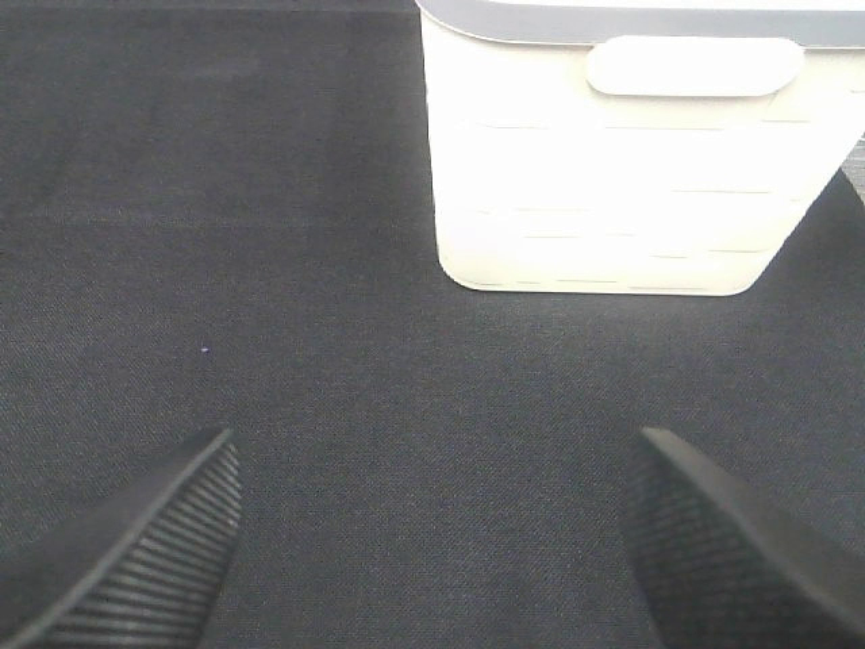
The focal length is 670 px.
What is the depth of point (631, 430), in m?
0.390
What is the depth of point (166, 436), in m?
0.387
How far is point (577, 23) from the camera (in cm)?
28.2
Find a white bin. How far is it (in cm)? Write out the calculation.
Pixel: (635, 162)
Edges: (430, 148), (852, 148)
Size in pixels = 852 - 430 = 422 px
Physical size ≈ 21.0 cm
Distance = focal length * physical size / size in pixels = 670 * 21.0 / 422 = 33.3 cm
